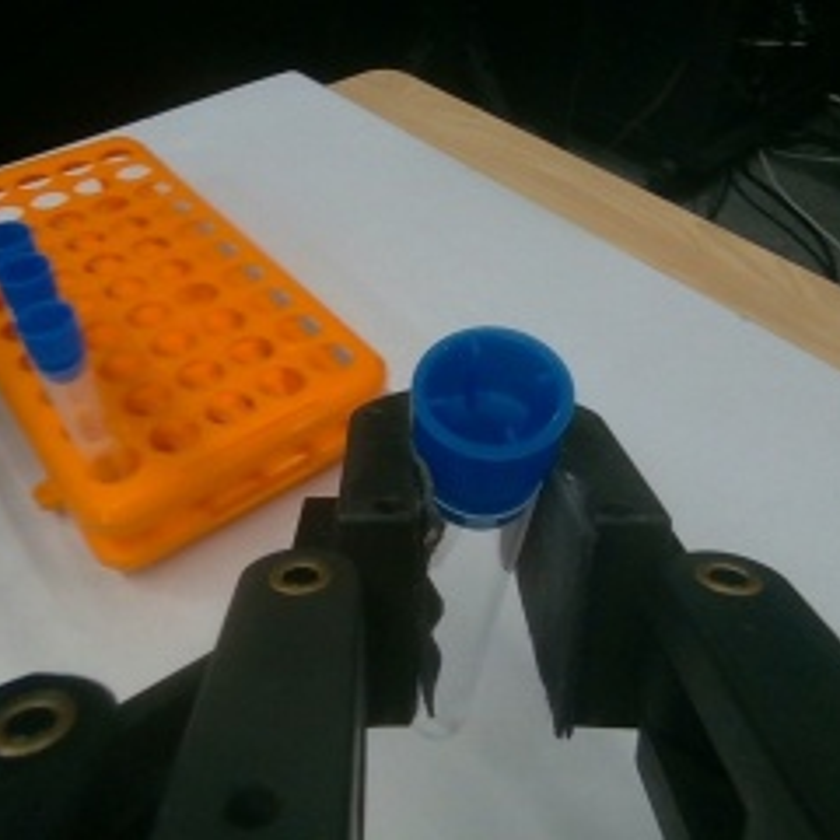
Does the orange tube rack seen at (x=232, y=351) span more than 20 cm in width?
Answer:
no
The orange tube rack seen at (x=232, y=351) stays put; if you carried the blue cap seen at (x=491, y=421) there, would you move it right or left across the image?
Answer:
left
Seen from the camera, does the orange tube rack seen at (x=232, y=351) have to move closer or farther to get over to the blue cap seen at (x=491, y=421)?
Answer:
closer
